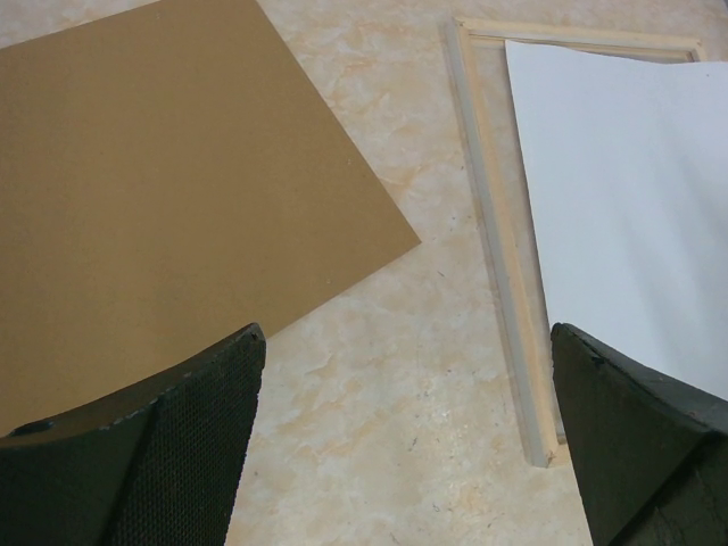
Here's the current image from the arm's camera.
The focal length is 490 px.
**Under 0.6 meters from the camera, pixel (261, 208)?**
Yes.

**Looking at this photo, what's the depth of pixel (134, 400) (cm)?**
9.3 centimeters.

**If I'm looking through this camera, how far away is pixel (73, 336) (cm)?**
36.6 centimeters.

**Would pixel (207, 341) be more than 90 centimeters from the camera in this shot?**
No.

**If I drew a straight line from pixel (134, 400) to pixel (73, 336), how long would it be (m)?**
0.318 meters.

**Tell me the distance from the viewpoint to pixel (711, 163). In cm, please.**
53.7 centimeters.

